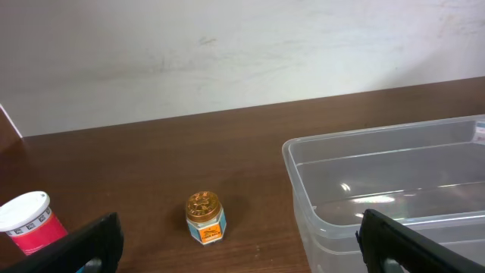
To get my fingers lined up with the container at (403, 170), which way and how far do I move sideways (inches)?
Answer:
8.6 in right
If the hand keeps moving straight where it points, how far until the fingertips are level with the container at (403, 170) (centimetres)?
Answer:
Around 20.8 cm
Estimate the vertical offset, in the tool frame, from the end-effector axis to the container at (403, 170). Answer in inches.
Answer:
4.5 in down
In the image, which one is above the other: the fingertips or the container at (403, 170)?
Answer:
The container at (403, 170)
